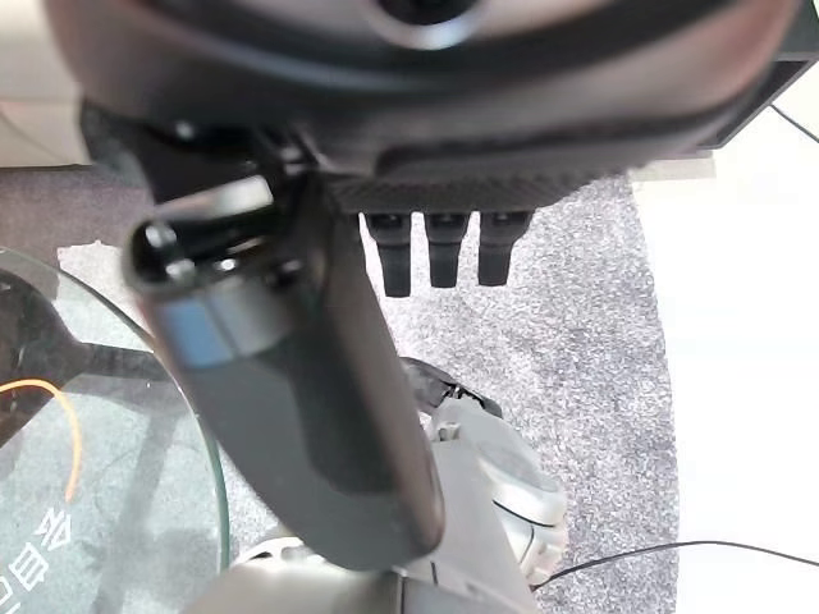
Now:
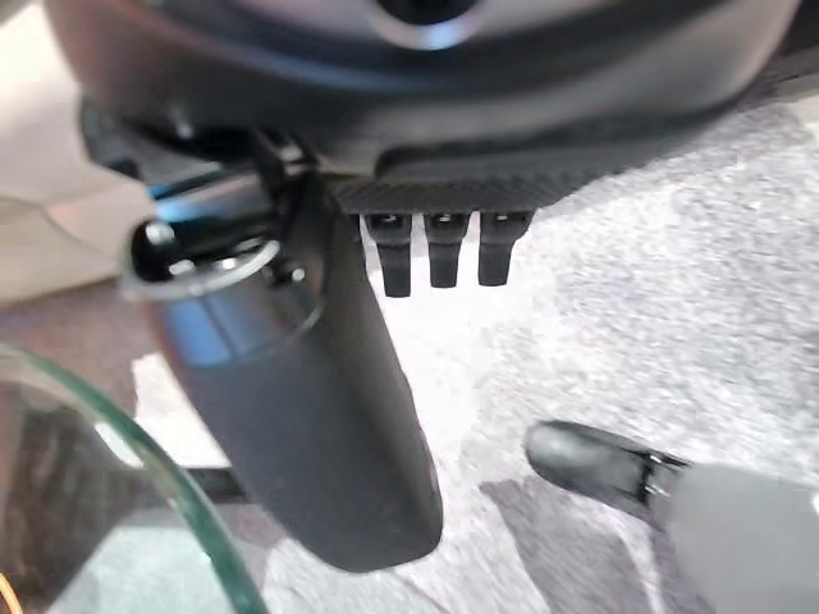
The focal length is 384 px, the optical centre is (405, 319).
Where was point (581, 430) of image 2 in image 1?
[416, 366]
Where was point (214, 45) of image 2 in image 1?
on the gripper
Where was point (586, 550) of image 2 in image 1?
hidden
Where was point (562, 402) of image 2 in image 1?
[411, 346]
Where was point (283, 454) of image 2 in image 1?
on the gripper
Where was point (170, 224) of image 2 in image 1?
on the gripper
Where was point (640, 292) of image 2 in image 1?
hidden
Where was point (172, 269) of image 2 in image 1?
on the gripper
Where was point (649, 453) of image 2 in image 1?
[449, 386]
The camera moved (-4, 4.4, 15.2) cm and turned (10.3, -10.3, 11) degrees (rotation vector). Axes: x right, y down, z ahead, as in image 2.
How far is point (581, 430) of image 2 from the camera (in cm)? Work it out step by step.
In image 1: (416, 366)
Lens distortion: small
Without the rotation = (416, 366) rotated by (-10.3, 10.3, -11) degrees = (504, 430)
Shift in x = 504 - 581 = -77 px
Pixels from centre = 504 - 405 = 99 px
Depth = (focal length * move right - pixels from centre * move ahead) / shift = (384 * (-4) - 99 * 15.2) / (-77) = (-1536 - 1504.8) / (-77) = -3040.8 / (-77) = 39.5 cm
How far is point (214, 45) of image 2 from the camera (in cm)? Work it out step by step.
In image 1: it moves with the camera, so can't triangulate
Depth: about 4.1 cm
